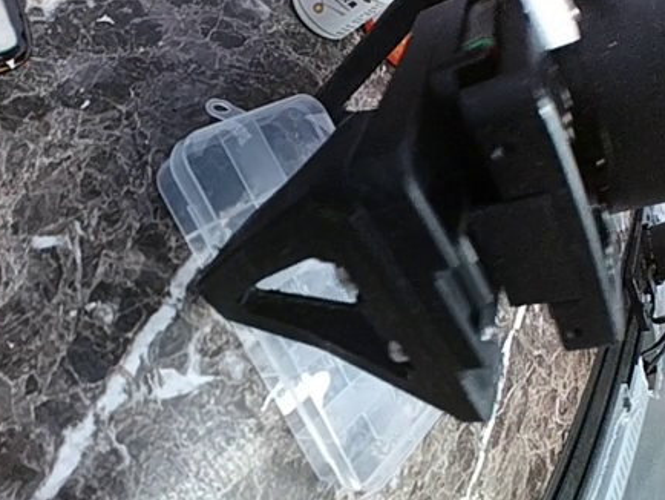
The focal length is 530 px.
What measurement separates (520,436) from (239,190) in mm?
209

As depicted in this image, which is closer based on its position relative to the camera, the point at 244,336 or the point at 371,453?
the point at 244,336

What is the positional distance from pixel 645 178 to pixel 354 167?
0.062 metres

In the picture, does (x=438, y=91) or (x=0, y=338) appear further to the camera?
(x=0, y=338)

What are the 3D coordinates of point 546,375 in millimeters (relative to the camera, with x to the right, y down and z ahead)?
(133, 74, 301)

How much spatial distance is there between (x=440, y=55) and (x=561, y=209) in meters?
0.034

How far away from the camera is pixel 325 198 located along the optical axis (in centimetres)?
8.1

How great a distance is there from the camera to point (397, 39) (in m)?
0.165

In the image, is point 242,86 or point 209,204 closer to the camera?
point 209,204

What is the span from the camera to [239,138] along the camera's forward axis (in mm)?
160

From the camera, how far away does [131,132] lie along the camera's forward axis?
0.502ft

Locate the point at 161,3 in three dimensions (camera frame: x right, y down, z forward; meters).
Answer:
(-0.060, -0.092, 0.173)

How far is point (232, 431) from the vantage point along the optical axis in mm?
153

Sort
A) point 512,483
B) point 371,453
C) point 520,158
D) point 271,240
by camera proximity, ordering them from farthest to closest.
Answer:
point 512,483, point 371,453, point 271,240, point 520,158

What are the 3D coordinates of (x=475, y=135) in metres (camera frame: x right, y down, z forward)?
(0.022, -0.017, 0.077)

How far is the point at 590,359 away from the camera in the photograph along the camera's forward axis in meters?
0.359

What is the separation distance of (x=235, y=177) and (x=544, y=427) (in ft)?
0.793

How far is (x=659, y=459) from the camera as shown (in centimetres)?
46.6

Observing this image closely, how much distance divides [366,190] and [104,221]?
0.314 ft

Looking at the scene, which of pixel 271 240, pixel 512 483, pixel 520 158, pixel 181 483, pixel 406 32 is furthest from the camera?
pixel 512 483

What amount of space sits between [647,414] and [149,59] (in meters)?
0.520

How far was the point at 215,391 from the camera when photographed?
15.2cm

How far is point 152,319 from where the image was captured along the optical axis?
0.474 ft
